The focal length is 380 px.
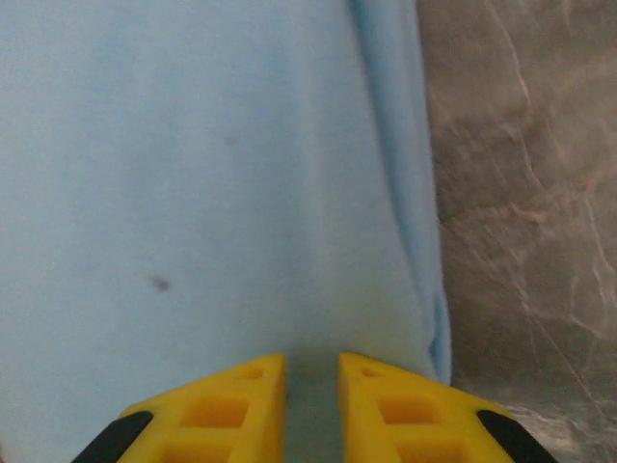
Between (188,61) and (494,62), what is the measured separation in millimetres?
82

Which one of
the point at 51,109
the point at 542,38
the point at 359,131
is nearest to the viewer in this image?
the point at 542,38

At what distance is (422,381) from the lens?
0.242 feet

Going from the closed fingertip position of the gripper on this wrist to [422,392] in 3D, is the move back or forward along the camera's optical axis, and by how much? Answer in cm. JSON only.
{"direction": "back", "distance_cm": 2.3}

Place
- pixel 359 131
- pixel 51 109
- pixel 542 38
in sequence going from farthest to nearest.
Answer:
pixel 51 109 → pixel 359 131 → pixel 542 38

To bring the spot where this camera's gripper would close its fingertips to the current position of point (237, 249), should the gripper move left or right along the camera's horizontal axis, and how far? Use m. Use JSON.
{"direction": "left", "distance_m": 0.024}

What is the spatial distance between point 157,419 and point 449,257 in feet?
0.234

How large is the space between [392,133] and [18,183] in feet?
0.439

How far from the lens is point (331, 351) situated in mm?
114

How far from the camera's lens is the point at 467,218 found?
0.294ft

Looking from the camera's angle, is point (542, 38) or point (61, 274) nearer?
point (542, 38)

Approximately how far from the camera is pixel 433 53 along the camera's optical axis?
8.6 centimetres

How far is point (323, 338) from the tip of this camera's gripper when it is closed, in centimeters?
2.1

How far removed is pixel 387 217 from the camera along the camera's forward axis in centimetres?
10.3

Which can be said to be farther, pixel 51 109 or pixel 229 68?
pixel 51 109

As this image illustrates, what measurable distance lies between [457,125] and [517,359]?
5.8 centimetres

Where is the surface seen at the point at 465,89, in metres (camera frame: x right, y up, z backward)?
(0.035, 0.032, -0.085)

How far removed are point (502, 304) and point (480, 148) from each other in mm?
37

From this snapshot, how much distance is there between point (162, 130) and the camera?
0.116 metres

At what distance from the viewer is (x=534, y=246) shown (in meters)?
0.085

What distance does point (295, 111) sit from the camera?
103 mm

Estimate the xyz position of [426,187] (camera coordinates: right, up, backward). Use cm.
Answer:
(2.9, 1.0, -9.7)

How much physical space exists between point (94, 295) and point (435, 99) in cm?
13.1

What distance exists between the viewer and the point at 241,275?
12.0 centimetres

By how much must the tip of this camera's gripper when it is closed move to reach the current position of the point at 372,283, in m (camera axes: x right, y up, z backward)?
(0.017, 0.020, -0.013)

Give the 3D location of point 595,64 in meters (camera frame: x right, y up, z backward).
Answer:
(0.057, 0.033, -0.076)
